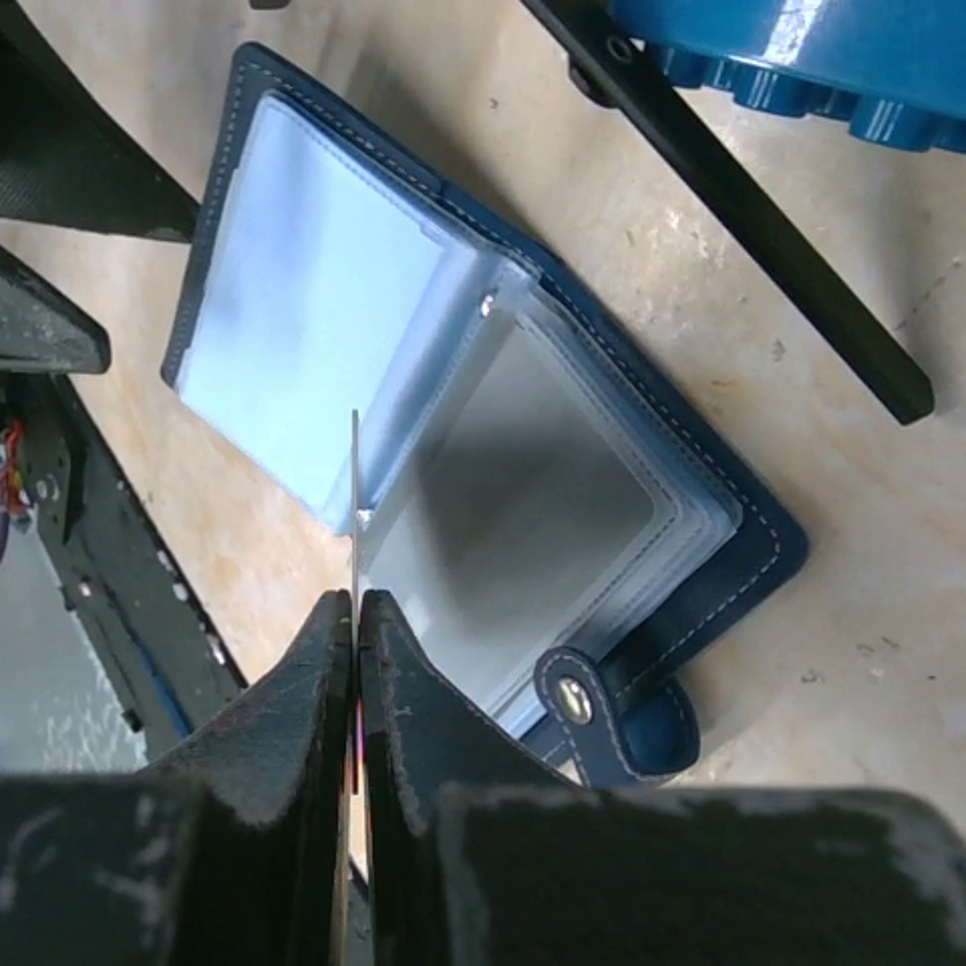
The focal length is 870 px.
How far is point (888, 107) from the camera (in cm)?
9.5
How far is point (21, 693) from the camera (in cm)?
61.7
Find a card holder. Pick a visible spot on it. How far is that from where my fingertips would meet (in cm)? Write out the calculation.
Where the fingertips would meet: at (359, 609), depth ≈ 14.9 cm
Card holder: at (580, 534), depth ≈ 16.7 cm
Forward = object depth - fingertip depth = 16.7 - 14.9 = 1.8 cm
Right of the fingertips ≈ 4.2 cm
Down from the fingertips ≈ -1.2 cm
Straight-line distance = sqrt(forward^2 + right^2 + down^2) = sqrt(1.8^2 + 4.2^2 + (-1.2)^2) = 4.7 cm
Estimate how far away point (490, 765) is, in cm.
7.8
